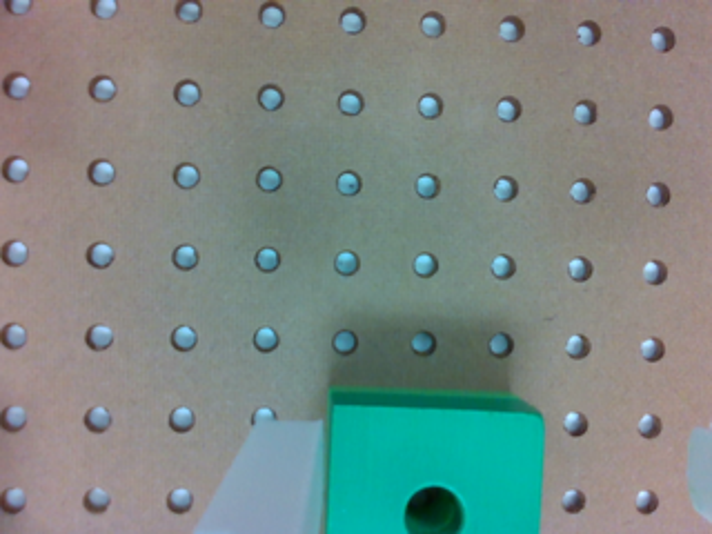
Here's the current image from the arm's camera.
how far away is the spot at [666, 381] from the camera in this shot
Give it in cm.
approx. 22.7 centimetres
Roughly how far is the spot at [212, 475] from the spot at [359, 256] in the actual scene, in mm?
approx. 82 millimetres
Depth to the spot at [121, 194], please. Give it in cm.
approx. 21.1 centimetres
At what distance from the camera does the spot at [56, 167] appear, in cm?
approx. 20.9 centimetres
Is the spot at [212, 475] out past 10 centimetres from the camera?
yes
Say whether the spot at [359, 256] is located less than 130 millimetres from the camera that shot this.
no
